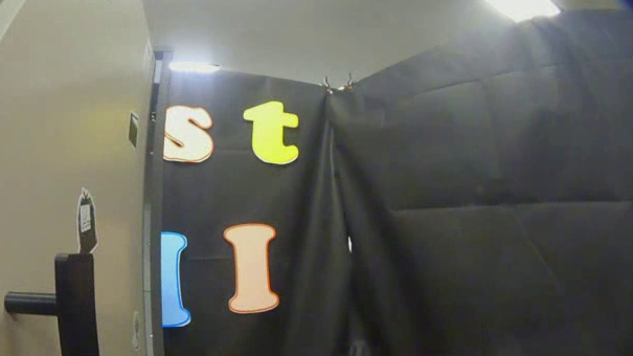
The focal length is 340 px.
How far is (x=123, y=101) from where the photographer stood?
0.291 meters

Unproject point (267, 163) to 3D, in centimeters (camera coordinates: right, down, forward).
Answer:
(-15.9, -5.4, 109.8)

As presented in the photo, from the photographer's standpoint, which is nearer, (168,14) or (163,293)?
(163,293)

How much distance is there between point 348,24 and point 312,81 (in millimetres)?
432

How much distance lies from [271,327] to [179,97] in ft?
2.990

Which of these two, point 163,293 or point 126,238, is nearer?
point 126,238

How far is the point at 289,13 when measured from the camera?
1.369 meters

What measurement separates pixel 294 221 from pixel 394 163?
1.256 feet

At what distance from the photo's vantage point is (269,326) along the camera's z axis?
0.915 metres

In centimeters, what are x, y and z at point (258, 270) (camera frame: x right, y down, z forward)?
(-17.1, 31.6, 96.0)

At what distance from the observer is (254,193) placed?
1.040 m

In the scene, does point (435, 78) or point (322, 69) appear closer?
point (435, 78)

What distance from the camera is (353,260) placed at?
1.019 m

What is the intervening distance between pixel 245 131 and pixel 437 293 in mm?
809

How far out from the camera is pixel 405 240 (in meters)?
0.860

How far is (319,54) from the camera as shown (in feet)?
4.525

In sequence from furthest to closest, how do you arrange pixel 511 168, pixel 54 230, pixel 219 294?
pixel 219 294 → pixel 511 168 → pixel 54 230

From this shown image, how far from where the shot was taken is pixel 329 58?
1.391 m

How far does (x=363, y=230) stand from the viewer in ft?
3.289

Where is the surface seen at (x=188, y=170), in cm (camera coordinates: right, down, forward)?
(-38.0, -3.7, 96.2)

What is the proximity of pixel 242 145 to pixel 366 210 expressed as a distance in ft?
1.513

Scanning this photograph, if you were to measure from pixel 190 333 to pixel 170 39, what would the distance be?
4.006ft

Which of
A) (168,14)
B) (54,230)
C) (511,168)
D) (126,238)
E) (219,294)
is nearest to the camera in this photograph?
(54,230)
